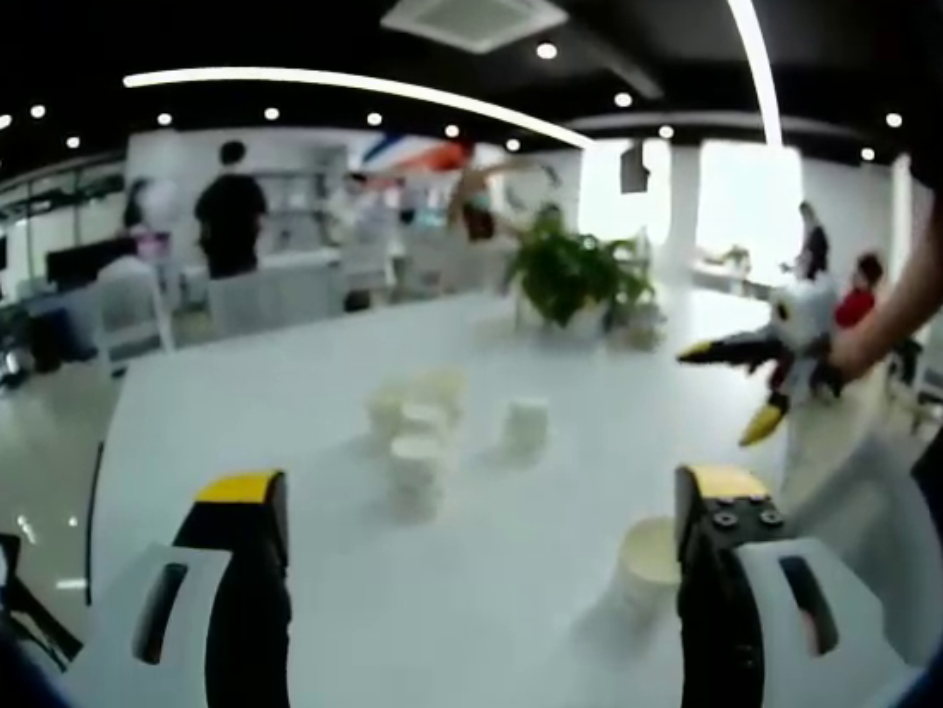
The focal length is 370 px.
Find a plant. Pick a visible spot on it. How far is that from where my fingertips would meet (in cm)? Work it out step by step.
Where the fingertips would meet: pixel (464, 458), depth ≈ 12.4 cm
Plant: pixel (569, 272), depth ≈ 81.2 cm
Forward = object depth − fingertip depth = 81.2 − 12.4 = 68.8 cm
Right of the fingertips ≈ 22.7 cm
Down from the fingertips ≈ -15.2 cm
Total distance = √(forward² + right² + down²) = √(68.8² + 22.7² + (-15.2)²) = 74.0 cm
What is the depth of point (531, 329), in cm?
105.2
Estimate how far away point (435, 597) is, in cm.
25.8
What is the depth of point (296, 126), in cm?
422.8
